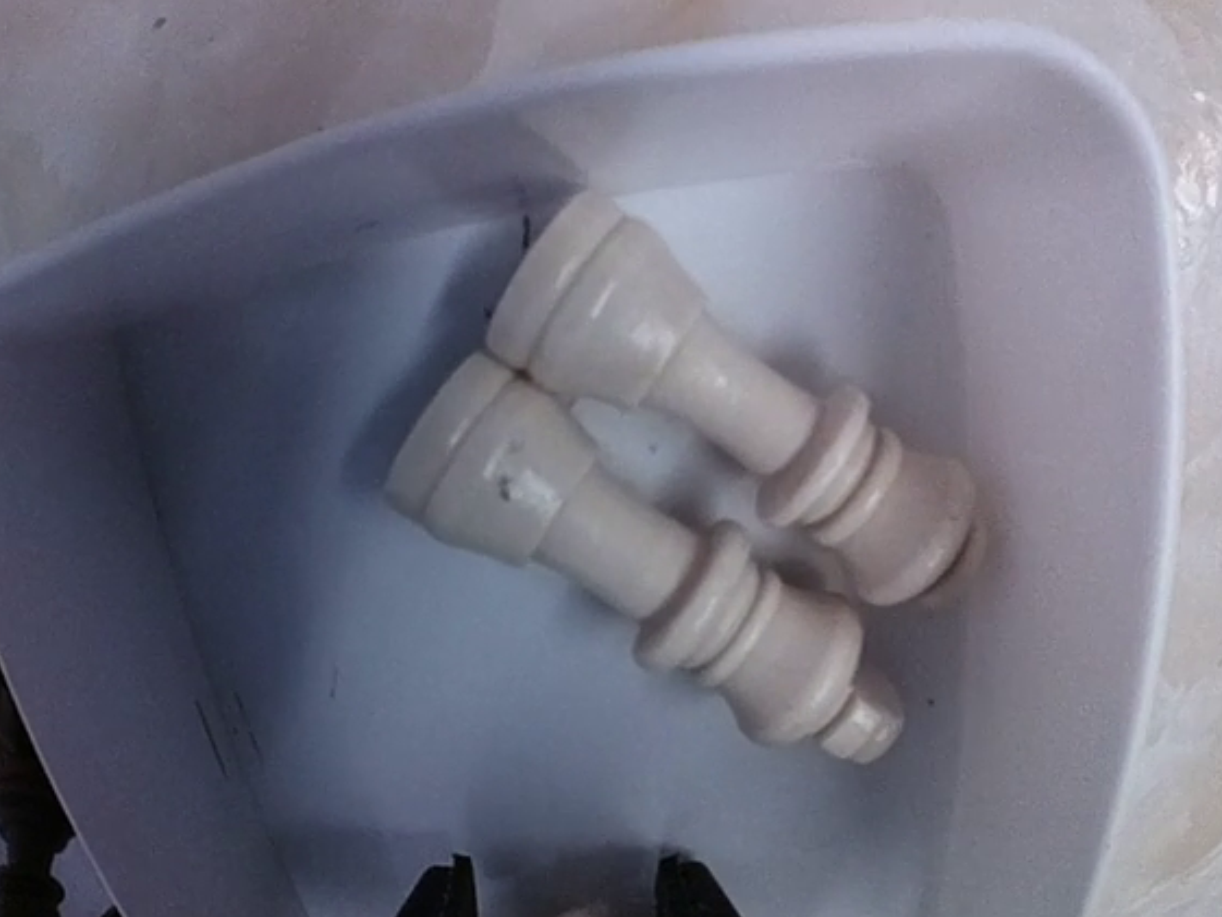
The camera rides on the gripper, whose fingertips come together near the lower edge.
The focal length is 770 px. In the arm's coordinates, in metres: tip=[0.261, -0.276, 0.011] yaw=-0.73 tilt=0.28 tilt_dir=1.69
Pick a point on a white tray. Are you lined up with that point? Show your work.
White tray: pixel (288, 700)
Going straight down, the gripper lands at: (569, 883)
Error right in the picture ~ -0.038 m
Error up in the picture ~ 0.025 m
Picture right, in the arm's axes = (cos(yaw), sin(yaw)) = (cos(-0.73), sin(-0.73)) = (0.745, -0.667)
Picture up, in the arm's axes = (-sin(yaw), cos(yaw)) = (0.667, 0.745)
Move = error right * picture right + error up * picture up = -0.038 * (0.745, -0.667) + 0.025 * (0.667, 0.745) = (-0.012, 0.044) m
Goal = tip + move = (0.261, -0.276) + (-0.012, 0.044) = (0.249, -0.232) m
Distance to move = sqrt((-0.012)**2 + 0.044**2) = 0.046 m
Lined up (within 0.02 m)? 0.046 >= 0.02, so no
